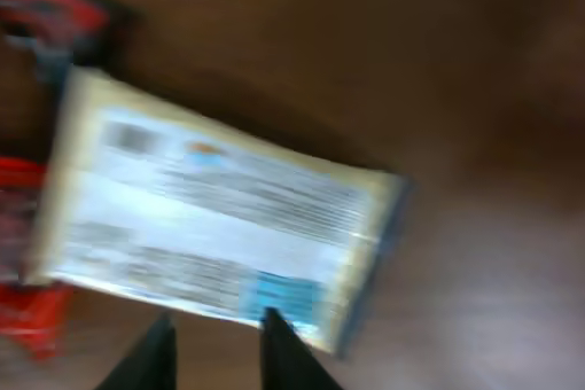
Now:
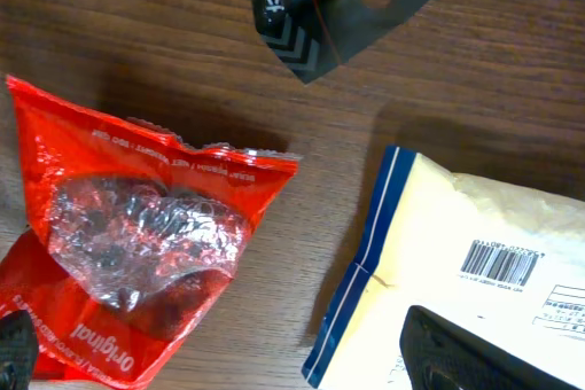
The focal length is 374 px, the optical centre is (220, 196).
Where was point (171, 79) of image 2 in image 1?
[20, 140]
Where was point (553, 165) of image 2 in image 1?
[258, 126]
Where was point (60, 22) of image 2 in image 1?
out of view
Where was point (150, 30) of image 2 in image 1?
[2, 117]
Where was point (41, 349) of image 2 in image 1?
out of view
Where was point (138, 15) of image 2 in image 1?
out of view
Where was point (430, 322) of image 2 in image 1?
on the gripper
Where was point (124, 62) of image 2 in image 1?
out of view
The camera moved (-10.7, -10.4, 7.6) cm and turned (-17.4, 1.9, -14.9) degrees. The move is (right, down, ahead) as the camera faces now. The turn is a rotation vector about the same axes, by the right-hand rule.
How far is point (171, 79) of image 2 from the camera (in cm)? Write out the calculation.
In image 1: (20, 140)
Lens distortion: small
Without the rotation = (20, 140) rotated by (17.4, -1.9, 14.9) degrees = (18, -49)
Disparity in x = 18 - 171 = -153 px
Pixels from centre = 18 - 220 = -202 px
Depth = (focal length * move right - pixels from centre * move ahead) / disparity = (374 * (-10.7) - (-202) * 7.6) / (-153) = (-4001.8 - (-1535.2)) / (-153) = -2466.6 / (-153) = 16.1 cm
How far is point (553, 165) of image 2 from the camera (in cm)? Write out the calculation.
In image 1: (258, 126)
Lens distortion: small
Without the rotation = (258, 126) rotated by (17.4, -1.9, 14.9) degrees = (283, 12)
Disparity in x = 283 - 553 = -270 px
Pixels from centre = 283 - 220 = 63 px
Depth = (focal length * move right - pixels from centre * move ahead) / disparity = (374 * (-10.7) - 63 * 7.6) / (-270) = (-4001.8 - 478.8) / (-270) = -4480.6 / (-270) = 16.6 cm
